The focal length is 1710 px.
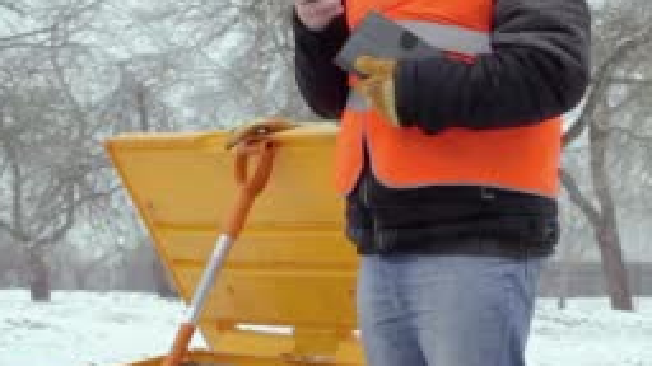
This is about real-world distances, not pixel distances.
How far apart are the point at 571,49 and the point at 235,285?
4.44 ft

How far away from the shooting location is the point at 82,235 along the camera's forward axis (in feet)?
124

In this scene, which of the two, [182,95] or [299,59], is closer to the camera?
[299,59]

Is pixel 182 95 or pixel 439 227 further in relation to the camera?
pixel 182 95

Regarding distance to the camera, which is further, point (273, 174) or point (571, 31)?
point (273, 174)

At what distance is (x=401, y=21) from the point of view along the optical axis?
11.3 feet

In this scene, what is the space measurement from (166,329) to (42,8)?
17275mm

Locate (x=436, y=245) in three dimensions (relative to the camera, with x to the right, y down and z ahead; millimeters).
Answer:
(219, 123, 3372)

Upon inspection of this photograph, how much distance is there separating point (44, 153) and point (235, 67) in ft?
16.4

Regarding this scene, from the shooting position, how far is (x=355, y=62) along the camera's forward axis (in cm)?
336

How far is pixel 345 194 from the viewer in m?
3.59

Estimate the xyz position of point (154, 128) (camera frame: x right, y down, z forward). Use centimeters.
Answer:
(-314, -100, 3126)

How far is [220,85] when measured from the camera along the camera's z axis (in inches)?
1222

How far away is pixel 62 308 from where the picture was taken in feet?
63.5

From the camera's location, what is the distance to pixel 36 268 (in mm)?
30711

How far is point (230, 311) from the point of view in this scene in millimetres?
4371

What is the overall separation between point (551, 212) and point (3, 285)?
130ft

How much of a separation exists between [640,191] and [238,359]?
3475 centimetres

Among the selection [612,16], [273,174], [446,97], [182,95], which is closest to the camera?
[446,97]

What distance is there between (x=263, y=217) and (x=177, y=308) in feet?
53.9

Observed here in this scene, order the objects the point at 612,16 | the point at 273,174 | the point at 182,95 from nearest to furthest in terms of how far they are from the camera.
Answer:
the point at 273,174 → the point at 612,16 → the point at 182,95

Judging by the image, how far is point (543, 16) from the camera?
326 centimetres

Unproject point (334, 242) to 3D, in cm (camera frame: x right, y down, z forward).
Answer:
(2, 14, 400)
